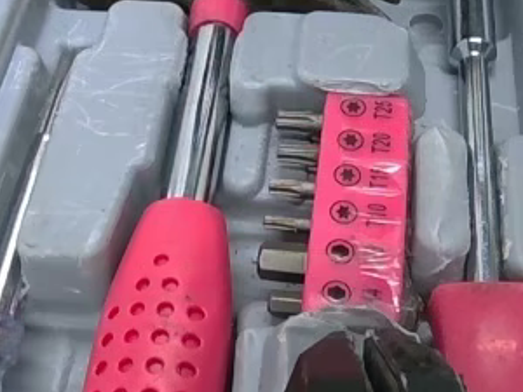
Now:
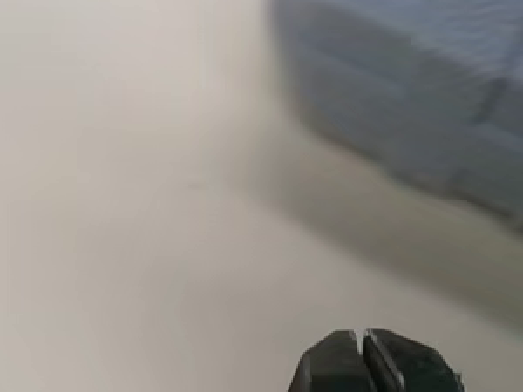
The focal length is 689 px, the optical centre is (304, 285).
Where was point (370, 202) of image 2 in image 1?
out of view
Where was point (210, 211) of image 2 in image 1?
out of view
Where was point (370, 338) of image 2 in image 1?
on the gripper
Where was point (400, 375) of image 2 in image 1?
on the gripper
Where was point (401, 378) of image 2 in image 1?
on the gripper
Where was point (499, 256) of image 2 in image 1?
out of view
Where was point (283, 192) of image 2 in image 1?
out of view
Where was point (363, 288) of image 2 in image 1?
out of view
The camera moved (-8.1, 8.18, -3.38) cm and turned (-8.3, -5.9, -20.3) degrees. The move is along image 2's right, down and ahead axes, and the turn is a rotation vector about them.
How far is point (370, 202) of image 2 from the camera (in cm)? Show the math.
Match in image 1: out of view, so can't triangulate
Depth ≈ 13.1 cm
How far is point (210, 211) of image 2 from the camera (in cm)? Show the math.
Match in image 1: out of view, so can't triangulate
Depth ≈ 12.8 cm
